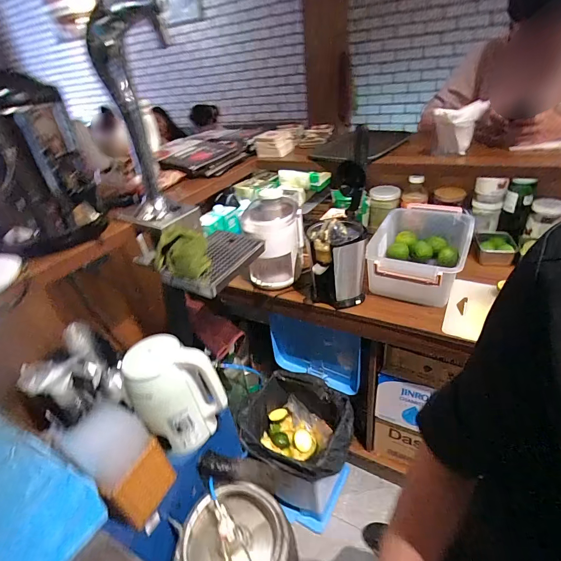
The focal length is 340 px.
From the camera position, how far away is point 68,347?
0.900 metres

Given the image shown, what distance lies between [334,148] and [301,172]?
153mm

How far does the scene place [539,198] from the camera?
1.014 metres

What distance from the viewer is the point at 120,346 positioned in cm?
102.8

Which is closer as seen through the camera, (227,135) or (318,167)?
(318,167)

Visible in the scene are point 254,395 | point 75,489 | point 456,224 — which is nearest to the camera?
point 75,489

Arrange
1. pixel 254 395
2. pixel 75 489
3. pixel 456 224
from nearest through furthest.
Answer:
pixel 75 489, pixel 456 224, pixel 254 395

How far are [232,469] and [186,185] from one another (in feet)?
2.613

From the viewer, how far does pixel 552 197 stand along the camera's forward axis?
3.300ft

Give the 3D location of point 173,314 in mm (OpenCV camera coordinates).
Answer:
(-345, 108, 1084)

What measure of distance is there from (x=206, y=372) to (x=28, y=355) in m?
0.482

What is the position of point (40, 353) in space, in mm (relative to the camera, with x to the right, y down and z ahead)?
(-618, 188, 867)

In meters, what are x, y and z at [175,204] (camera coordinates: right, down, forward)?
(-0.263, -0.190, 0.843)

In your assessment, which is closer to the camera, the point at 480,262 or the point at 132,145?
the point at 132,145

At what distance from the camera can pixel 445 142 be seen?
0.929m

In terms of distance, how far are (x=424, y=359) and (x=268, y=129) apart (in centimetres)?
93.2

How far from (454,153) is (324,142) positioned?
440 mm

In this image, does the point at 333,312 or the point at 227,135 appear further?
the point at 227,135

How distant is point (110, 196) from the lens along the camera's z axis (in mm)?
898

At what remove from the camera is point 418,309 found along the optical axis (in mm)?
920

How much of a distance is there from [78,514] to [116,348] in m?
0.510

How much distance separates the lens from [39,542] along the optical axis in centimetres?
54.1

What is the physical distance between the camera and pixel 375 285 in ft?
3.076
